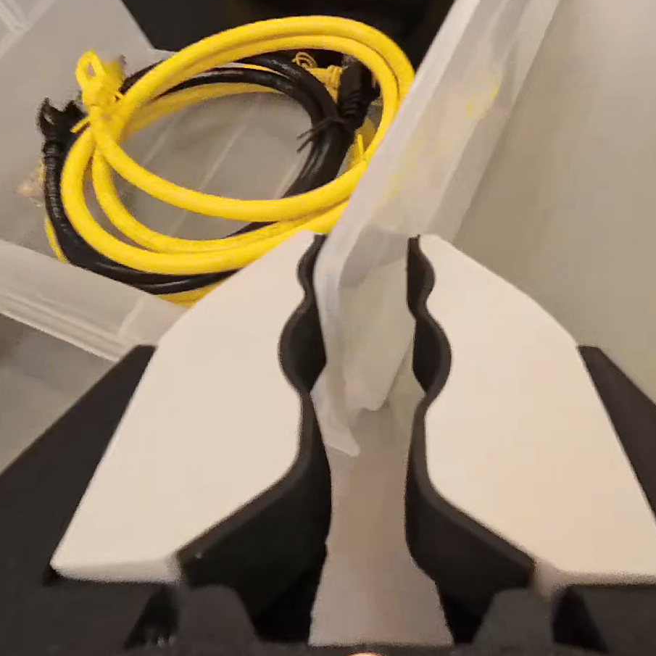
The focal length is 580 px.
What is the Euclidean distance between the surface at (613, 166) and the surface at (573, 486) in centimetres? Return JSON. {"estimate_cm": 17.3}
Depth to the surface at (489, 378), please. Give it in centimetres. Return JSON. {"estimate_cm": 8.6}
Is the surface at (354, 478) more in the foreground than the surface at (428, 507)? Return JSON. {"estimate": false}
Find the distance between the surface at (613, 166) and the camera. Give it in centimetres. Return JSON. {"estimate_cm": 20.4}
